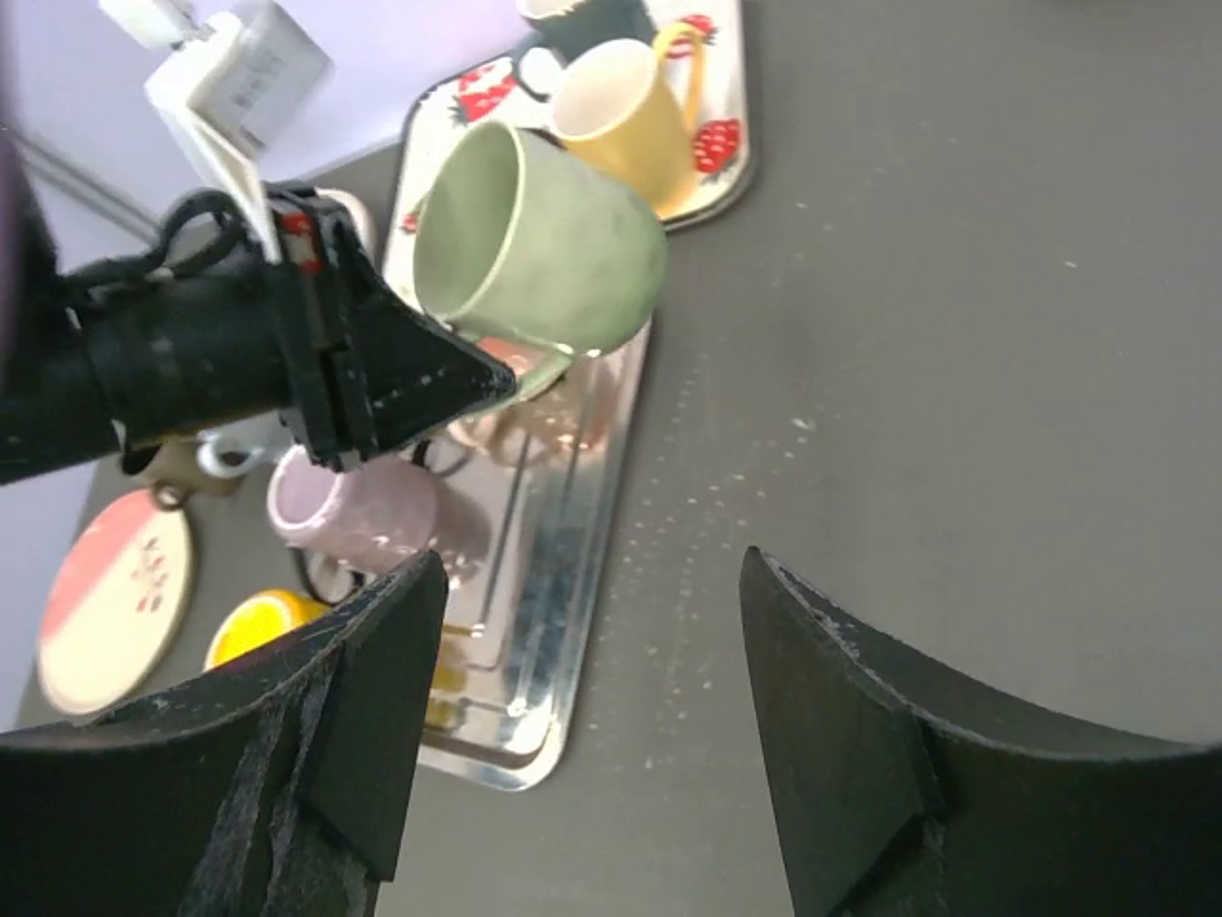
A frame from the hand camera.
Question: If the photo is revealed on screen with an upward wipe, which of the pale green mug seen at x=541, y=253 or the yellow mug seen at x=617, y=115 shows up first?
Answer: The pale green mug

Question: With fake shallow focus locked on the nearest part of the scene, which of the yellow mug seen at x=617, y=115 or the pale green mug seen at x=541, y=253 would look crisper?
Answer: The pale green mug

